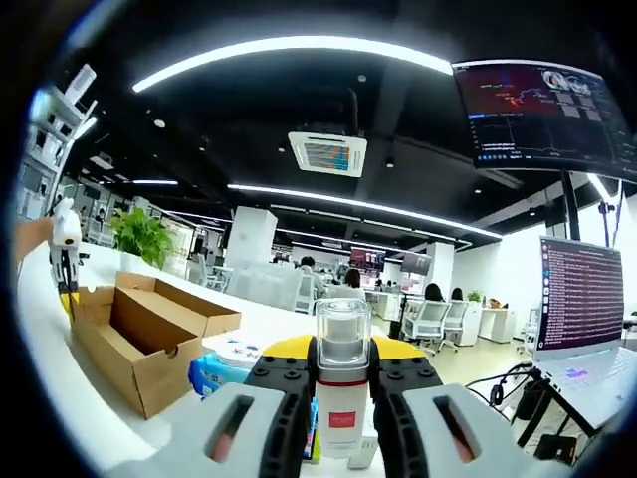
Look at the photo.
Query: How far into the scene is the white bottle seen at column 343, row 398, counting from the camera (centimetres)?
Result: 9 centimetres.
Query: Is the spot at column 342, row 178 set back farther from the camera than the blue packet seen at column 215, row 373? Return a boolean.
Result: True
Query: From the camera, how far is the spot at column 342, row 286 (centimetres)?
Result: 281 centimetres.
Query: Calculate the distance from the spot at column 342, row 286 to the white bottle seen at column 343, row 398. Report lengths in centimetres.
Result: 278 centimetres.
Query: From the camera's point of view, is the spot at column 317, row 154 more than 100 centimetres away? Return a boolean.
Result: True
Query: How far from the camera would you say the spot at column 194, row 230 is (centimetres)?
Result: 506 centimetres.
